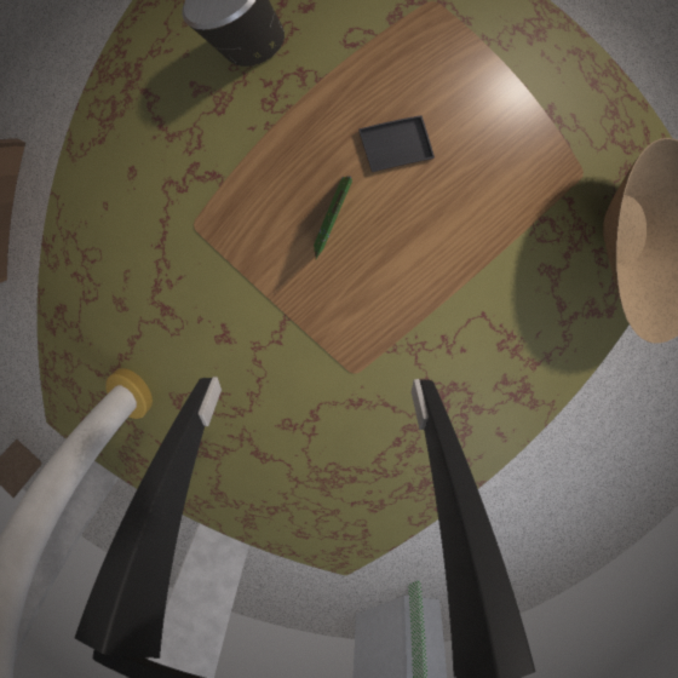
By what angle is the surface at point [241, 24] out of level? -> about 90 deg
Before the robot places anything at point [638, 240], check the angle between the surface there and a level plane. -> about 1 deg
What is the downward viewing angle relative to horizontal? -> about 65 deg
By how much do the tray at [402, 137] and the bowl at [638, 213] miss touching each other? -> about 8 in
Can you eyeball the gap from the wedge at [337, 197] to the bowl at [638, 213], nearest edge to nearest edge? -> about 10 in
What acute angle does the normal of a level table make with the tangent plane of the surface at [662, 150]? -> about 33 deg
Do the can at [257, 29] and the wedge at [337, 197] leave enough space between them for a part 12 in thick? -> no
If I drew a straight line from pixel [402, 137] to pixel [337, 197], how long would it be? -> about 4 in
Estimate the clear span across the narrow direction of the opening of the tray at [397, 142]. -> about 2 in
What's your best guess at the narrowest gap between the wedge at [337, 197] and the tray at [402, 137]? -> about 1 in
